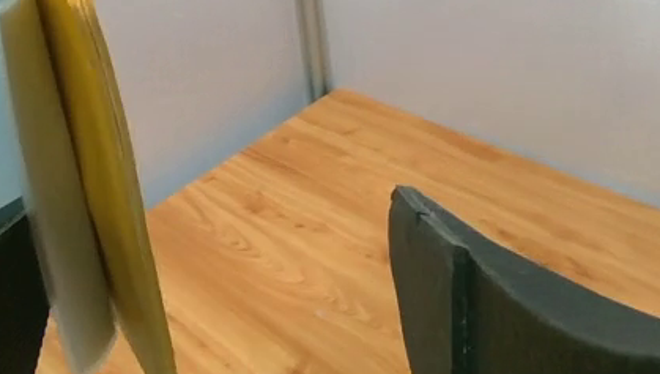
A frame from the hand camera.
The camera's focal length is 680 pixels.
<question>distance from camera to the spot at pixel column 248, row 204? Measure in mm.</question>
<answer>853 millimeters</answer>
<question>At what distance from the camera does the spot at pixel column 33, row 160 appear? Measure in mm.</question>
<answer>109 millimeters</answer>
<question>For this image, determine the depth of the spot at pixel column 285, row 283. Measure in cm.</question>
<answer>74.7 centimeters</answer>
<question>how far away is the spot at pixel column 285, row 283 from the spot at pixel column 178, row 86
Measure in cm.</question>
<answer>30.2 centimeters</answer>
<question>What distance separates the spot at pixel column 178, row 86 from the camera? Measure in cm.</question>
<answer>86.5 centimeters</answer>
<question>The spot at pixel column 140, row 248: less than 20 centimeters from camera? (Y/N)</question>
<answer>Y</answer>
